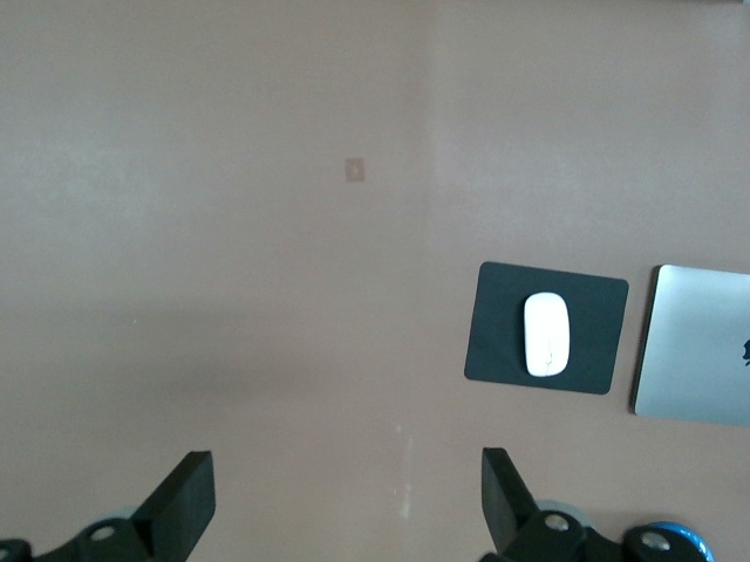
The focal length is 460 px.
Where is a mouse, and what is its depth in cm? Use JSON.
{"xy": [545, 309], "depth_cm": 59.2}
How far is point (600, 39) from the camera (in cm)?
57.5
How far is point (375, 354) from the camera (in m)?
0.607
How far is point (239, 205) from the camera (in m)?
0.579
